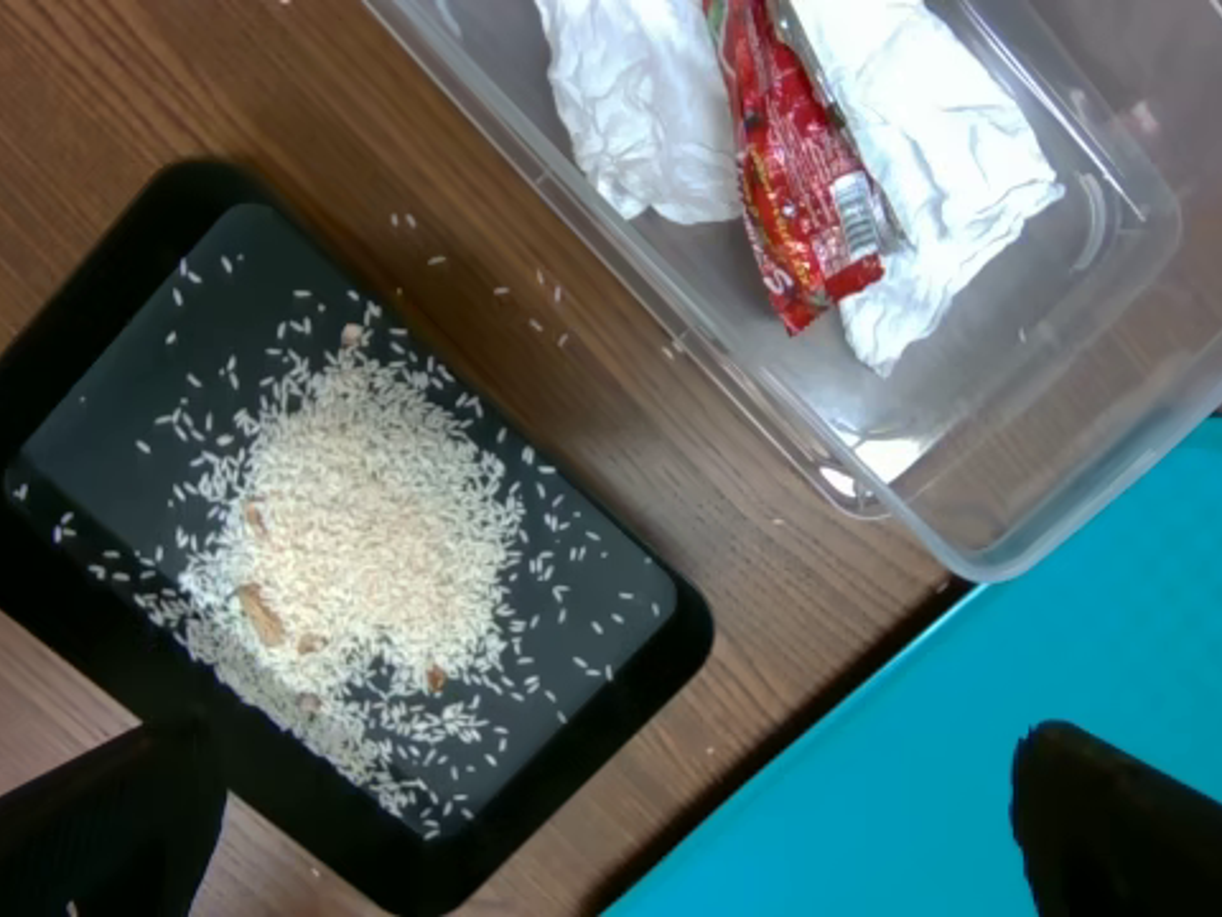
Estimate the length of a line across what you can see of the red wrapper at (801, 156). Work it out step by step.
Physical size ≈ 4.2 cm
Edge pixels: (740, 168), (850, 147)
Size in pixels = √((850 − 740)² + (168 − 147)²) = 112 px
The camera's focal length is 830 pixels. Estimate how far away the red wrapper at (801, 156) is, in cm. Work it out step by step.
Distance from the camera = focal length × physical size / size in pixels = 830 × 4.2 / 112 = 31.1 cm
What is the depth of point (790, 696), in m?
0.378
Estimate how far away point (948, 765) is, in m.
0.386
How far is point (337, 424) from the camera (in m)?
0.343
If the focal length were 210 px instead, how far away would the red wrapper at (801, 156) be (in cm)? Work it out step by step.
Distance from the camera = focal length × physical size / size in pixels = 210 × 4.2 / 112 = 7.9 cm
